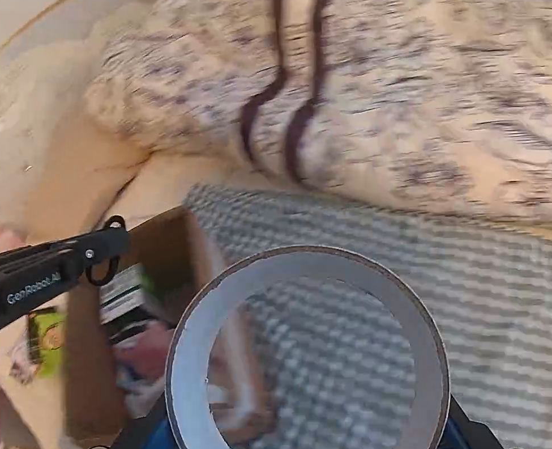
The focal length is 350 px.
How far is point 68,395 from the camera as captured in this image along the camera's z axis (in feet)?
1.132

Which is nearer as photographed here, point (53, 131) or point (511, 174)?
point (511, 174)

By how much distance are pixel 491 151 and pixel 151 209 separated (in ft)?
2.161

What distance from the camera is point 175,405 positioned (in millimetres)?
87

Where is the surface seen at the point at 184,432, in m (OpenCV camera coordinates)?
(-0.028, 0.057, 0.084)

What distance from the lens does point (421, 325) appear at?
3.56 inches

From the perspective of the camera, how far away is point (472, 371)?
0.320 meters

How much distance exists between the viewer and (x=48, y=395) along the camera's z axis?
52.3 cm

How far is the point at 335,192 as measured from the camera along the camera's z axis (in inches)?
20.90

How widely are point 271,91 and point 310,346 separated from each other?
0.498 m

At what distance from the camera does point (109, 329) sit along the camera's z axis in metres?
0.447

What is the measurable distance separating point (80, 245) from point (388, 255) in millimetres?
377

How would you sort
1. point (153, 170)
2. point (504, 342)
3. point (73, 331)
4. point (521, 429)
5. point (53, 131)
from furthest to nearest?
point (53, 131), point (153, 170), point (73, 331), point (504, 342), point (521, 429)

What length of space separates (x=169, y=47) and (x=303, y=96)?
0.374 metres

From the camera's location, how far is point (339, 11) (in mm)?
597

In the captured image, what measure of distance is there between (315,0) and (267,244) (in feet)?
1.667

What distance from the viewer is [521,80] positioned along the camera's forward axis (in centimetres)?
42.3

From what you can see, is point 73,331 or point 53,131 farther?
point 53,131

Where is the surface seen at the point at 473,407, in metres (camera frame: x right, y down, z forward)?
(0.213, 0.192, 0.294)

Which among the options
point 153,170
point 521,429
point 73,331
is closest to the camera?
point 521,429

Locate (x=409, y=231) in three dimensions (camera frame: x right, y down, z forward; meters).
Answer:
(0.186, 0.005, 0.466)

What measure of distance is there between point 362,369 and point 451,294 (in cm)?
14.6

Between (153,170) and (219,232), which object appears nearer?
(219,232)
